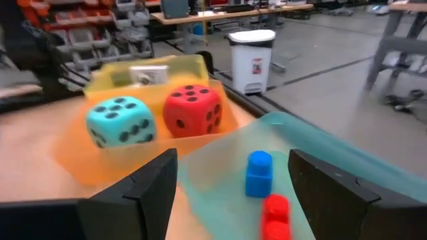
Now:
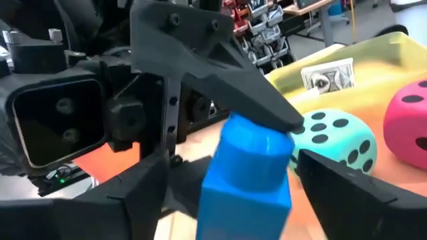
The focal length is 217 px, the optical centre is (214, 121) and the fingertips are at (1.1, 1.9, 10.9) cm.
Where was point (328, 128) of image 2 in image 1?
[121, 108]
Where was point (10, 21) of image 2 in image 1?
out of view
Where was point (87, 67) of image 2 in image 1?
out of view
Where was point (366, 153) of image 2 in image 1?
[146, 128]
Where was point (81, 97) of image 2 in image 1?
out of view
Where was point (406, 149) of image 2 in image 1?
[174, 128]
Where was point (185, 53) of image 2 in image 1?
out of view
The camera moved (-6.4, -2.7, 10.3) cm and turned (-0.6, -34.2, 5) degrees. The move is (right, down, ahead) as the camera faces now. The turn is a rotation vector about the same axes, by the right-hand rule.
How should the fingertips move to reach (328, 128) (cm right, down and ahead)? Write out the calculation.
In image 1: (121, 108)
Lens distortion: small
Without the rotation = (121, 108) rotated by (0.6, 34.2, -5) degrees = (255, 109)
Disparity in x = 255 − 328 = -73 px
Pixels from centre = 255 − 214 = 41 px
Depth = (focal length × move right − pixels from centre × move ahead) / disparity = (217 × (-6.4) − 41 × 10.3) / (-73) = (-1388.8 − 422.3) / (-73) = -1811.1 / (-73) = 24.8 cm
Right of the camera = (x − centre x) × depth / focal length = (328 − 214) × 24.8 / 217 = 13.0 cm
Down from the camera = (y − centre y) × depth / focal length = (128 − 121) × 24.8 / 217 = 0.8 cm
Offset = (right, down, depth) − fingertips = (13.0, 0.8, 24.8) − (1.1, 1.9, 10.9) = (11.9, -1.1, 13.9) cm
Between the fingers? no
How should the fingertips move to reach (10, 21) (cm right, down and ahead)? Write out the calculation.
In image 1: out of view, so can't triangulate
Depth ≈ 13.5 cm
Right of the camera = (x − centre x) × depth / focal length = (10 − 214) × 13.5 / 217 = -12.7 cm
Down from the camera = (y − centre y) × depth / focal length = (21 − 121) × 13.5 / 217 = -6.2 cm
Offset = (right, down, depth) − fingertips = (-12.7, -6.2, 13.5) − (1.1, 1.9, 10.9) = (-13.8, -8.1, 2.6) cm
Between the fingers? no
